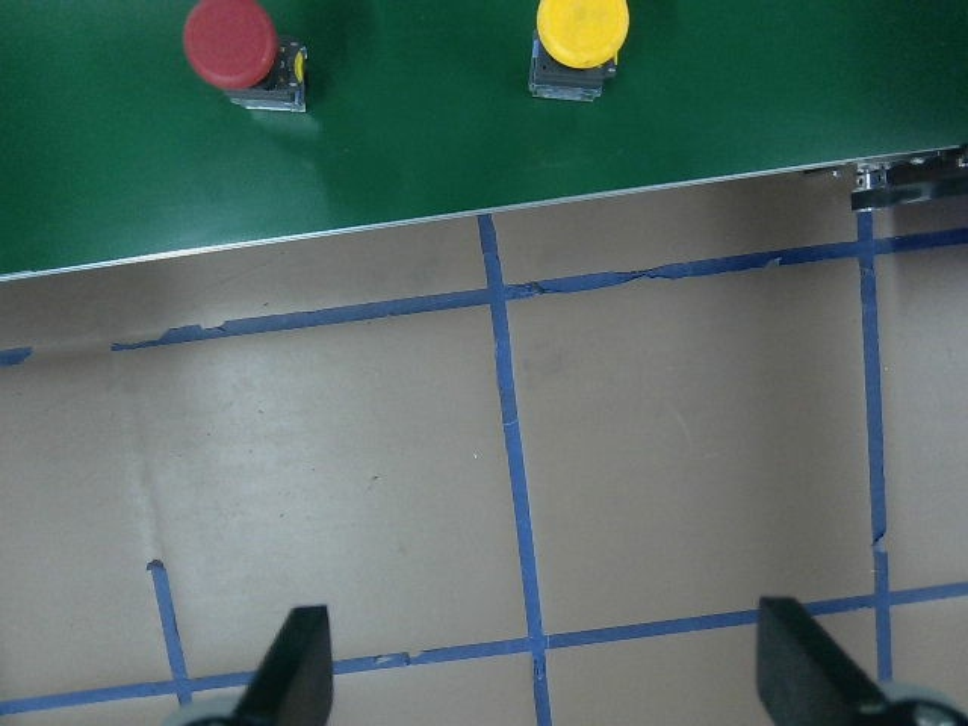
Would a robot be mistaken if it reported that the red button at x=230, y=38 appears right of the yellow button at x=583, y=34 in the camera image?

Yes

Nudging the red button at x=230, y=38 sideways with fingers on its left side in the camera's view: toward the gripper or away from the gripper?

Toward the gripper

